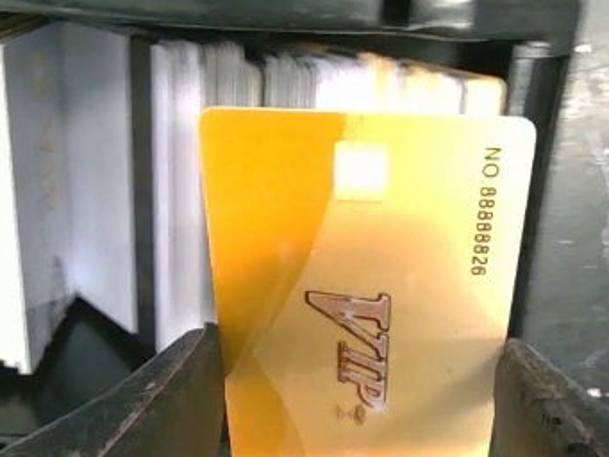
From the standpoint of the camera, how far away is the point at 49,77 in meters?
0.201

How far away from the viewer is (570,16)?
195mm

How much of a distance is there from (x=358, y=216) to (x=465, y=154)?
0.021 meters

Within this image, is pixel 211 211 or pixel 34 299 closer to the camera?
pixel 211 211

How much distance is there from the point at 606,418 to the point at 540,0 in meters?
0.116

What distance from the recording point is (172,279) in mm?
215

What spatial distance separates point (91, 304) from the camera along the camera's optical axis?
235 mm

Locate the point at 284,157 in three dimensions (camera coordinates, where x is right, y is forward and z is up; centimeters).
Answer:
(-0.3, 12.5, 1.1)

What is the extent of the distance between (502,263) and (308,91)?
86mm

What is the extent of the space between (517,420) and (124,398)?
0.060 meters

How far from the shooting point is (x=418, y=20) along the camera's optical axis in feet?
0.513

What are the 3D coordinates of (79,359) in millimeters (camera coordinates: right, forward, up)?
(-63, 225, -38)

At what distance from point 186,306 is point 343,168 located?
10.5cm

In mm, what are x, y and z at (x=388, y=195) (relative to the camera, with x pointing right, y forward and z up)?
(14, 126, 5)

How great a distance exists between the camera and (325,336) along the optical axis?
0.142 m

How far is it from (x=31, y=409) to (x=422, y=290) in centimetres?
12.4

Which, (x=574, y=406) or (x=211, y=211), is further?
(x=211, y=211)

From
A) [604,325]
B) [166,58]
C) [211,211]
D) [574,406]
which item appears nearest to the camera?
[574,406]

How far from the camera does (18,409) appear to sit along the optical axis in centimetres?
20.8

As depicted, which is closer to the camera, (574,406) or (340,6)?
(574,406)

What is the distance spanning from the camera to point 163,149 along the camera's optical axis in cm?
20.2

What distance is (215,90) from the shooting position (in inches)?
7.76

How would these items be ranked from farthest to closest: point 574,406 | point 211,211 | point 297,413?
point 297,413
point 211,211
point 574,406
